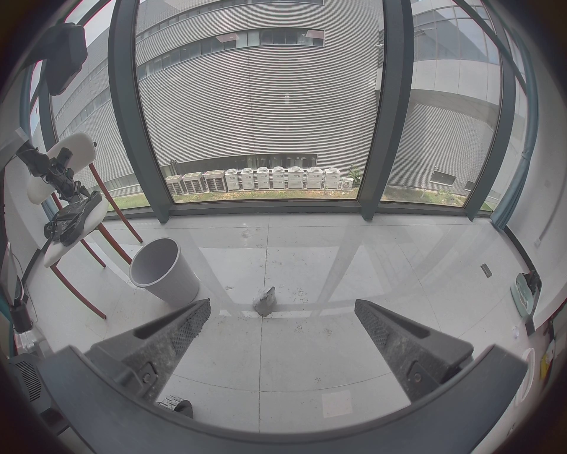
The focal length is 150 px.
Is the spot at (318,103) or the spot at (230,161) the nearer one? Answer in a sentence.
Of the spot at (318,103) and the spot at (230,161), the shallower in depth is the spot at (318,103).
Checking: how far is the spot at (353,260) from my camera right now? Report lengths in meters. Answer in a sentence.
From where the picture was taken, the spot at (353,260) is about 0.736 m away.
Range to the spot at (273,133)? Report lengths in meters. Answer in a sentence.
Measured from the camera, the spot at (273,133) is 0.781 m away.
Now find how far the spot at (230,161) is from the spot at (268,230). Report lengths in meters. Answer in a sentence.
Measured in 3D, the distance from the spot at (268,230) to the spot at (230,161) is 0.490 m.
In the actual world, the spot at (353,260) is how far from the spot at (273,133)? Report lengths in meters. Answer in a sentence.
A string stretched from the spot at (353,260) to the spot at (273,133) would measure 0.812 m.
